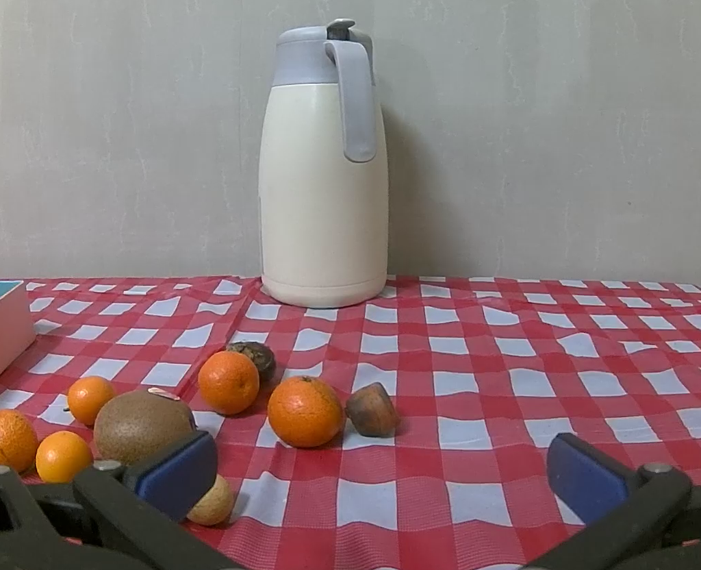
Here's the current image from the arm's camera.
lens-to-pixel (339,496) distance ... 238 millimeters.
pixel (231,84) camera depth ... 558 millimeters.
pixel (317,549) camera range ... 205 millimeters.
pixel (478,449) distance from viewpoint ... 272 millimeters.
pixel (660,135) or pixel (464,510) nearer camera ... Pixel (464,510).
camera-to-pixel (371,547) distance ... 204 millimeters.
